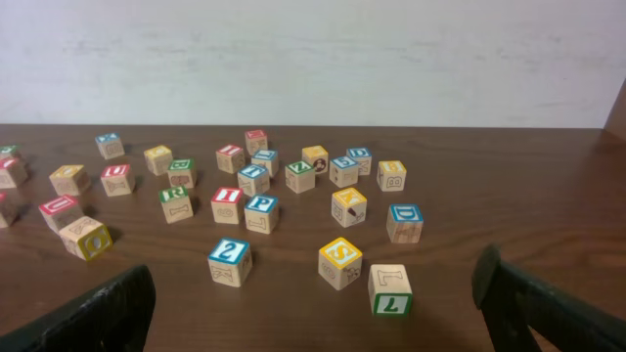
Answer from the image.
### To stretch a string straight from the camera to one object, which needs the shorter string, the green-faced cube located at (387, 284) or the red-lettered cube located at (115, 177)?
the green-faced cube

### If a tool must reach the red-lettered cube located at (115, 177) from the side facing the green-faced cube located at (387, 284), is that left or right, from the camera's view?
right

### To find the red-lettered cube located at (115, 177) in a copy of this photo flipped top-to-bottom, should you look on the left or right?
left

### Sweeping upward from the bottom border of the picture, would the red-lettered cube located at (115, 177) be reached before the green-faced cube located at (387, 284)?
no

